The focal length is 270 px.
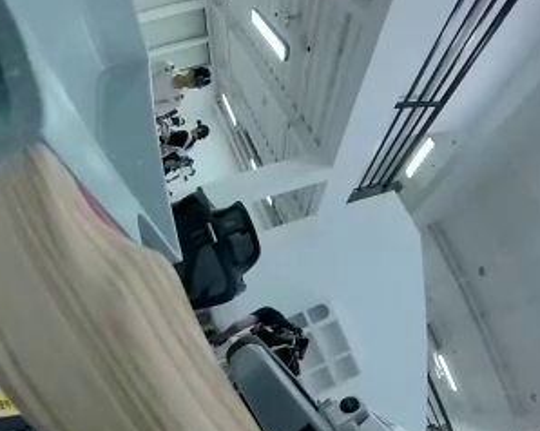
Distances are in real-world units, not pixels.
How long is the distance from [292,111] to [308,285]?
2.516 m

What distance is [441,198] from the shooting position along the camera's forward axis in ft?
16.740

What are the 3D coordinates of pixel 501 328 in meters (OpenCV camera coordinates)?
(4.911, 2.114, 4.221)

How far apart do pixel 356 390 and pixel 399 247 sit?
1997mm

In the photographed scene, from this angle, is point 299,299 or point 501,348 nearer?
point 299,299

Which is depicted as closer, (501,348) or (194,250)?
(194,250)

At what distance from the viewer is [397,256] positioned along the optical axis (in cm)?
339.0

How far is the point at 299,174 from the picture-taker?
9.502ft

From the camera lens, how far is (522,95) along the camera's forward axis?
2787mm

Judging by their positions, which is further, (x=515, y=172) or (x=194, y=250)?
(x=515, y=172)

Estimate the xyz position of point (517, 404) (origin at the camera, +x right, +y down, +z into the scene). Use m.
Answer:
(5.450, 3.814, 3.519)

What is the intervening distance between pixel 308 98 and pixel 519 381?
264.96 inches

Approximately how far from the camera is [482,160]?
410.3 centimetres

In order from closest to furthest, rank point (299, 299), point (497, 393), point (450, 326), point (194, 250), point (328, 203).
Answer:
1. point (194, 250)
2. point (299, 299)
3. point (328, 203)
4. point (497, 393)
5. point (450, 326)

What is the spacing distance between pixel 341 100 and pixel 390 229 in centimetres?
195.3

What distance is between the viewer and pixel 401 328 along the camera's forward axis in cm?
289.4

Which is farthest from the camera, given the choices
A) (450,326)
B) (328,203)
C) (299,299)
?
(450,326)

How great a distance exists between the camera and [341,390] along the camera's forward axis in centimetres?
250.6

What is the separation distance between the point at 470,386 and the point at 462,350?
1.087 m

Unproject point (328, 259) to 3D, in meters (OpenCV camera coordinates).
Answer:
(0.715, 0.526, 3.289)

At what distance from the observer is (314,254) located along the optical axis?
130.80 inches

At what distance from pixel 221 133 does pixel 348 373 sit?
5453 mm

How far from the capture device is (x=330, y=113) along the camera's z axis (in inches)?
126.78
